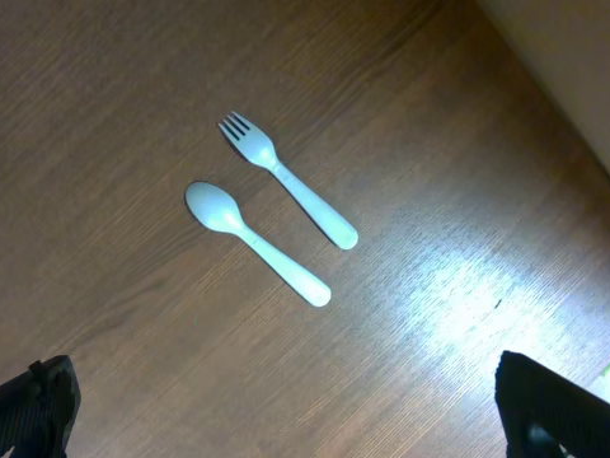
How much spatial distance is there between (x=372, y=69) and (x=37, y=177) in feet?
0.99

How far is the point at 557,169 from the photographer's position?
415mm

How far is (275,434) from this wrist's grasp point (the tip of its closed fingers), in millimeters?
335

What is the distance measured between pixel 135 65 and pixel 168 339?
0.778 feet

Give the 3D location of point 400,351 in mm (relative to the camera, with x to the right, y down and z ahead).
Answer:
(92, 118, 404)

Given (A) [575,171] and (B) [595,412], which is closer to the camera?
(B) [595,412]

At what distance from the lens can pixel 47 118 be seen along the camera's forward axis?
1.064 feet

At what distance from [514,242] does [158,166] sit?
0.34 metres

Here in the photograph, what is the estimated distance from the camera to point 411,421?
1.357 ft

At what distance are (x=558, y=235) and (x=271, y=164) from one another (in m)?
0.29

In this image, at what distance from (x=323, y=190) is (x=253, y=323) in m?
0.14

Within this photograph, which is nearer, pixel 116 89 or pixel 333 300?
pixel 116 89

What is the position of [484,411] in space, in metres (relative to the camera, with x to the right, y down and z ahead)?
(0.181, 0.184, 0.427)

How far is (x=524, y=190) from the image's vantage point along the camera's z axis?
0.41m

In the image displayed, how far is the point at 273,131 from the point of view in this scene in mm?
360

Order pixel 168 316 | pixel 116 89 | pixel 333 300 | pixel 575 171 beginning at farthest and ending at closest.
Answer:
1. pixel 575 171
2. pixel 333 300
3. pixel 168 316
4. pixel 116 89

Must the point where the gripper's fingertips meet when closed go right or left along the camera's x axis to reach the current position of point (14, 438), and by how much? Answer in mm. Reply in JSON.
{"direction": "left", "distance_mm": 46}

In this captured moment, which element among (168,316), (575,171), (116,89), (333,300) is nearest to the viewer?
(116,89)

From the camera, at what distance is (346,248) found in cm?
38.0

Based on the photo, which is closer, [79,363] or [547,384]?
[547,384]

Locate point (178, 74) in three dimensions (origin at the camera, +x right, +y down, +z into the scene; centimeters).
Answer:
(-10.7, -13.0, 34.0)

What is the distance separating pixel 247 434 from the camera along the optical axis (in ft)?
1.26

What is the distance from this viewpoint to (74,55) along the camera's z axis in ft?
1.06

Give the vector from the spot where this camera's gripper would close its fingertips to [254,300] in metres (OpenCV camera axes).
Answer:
(-0.039, 0.030, 0.277)

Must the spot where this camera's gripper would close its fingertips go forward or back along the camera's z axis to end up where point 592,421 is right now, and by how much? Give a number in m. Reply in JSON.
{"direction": "back", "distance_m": 0.025}

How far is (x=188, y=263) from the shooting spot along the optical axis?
1.172 feet

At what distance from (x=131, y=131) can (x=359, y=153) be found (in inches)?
7.83
